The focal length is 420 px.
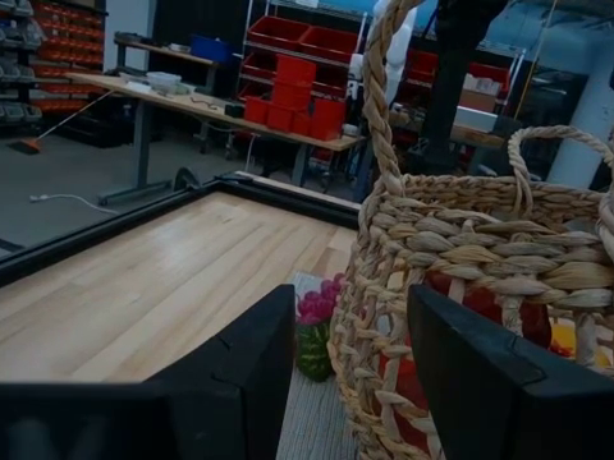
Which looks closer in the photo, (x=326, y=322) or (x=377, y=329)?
(x=377, y=329)

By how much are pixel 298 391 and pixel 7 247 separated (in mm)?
2275

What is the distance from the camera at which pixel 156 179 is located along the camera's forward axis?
3.23m

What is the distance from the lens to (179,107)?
2.47 meters

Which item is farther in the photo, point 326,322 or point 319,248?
point 319,248

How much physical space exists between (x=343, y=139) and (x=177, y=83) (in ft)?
4.21

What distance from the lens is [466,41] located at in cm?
65.1

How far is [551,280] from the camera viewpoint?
0.16 meters

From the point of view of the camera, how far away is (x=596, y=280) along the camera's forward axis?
0.15 meters

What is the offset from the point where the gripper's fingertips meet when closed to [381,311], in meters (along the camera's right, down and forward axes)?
(0.024, 0.021, 0.099)

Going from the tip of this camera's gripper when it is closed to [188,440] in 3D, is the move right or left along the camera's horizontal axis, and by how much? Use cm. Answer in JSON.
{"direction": "left", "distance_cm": 2.5}

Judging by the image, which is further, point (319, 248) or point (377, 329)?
point (319, 248)

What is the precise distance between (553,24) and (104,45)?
15.510ft

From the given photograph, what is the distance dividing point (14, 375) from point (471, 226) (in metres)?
0.33

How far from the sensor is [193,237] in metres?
0.60

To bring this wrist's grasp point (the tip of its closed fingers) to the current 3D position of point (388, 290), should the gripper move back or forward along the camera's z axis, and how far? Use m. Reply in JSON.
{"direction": "forward", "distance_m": 0.096}

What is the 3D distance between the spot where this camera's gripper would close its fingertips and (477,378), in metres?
0.04

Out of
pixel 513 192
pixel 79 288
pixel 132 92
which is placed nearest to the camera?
pixel 513 192

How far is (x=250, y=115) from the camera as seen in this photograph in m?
2.39

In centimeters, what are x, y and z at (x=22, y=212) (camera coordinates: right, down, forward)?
(-167.2, -10.1, 246.6)

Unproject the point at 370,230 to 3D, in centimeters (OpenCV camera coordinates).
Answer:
(3.6, 0.0, 23.4)

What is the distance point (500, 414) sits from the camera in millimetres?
63

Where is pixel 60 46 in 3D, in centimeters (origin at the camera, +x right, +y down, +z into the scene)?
(-247.4, -184.6, 421.8)

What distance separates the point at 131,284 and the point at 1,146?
3983mm

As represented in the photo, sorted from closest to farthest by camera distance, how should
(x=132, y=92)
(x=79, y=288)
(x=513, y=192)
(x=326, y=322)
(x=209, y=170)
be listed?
(x=513, y=192), (x=326, y=322), (x=79, y=288), (x=132, y=92), (x=209, y=170)

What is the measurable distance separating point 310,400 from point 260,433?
0.29 m

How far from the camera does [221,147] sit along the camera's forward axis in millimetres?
4441
